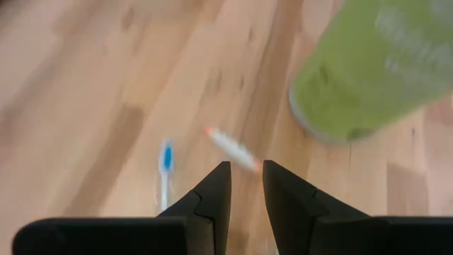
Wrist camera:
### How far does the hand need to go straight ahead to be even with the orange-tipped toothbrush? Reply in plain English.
Roughly 12.0 centimeters ahead of the tips.

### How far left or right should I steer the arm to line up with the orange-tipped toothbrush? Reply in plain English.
Around 0.8 centimeters to the left.

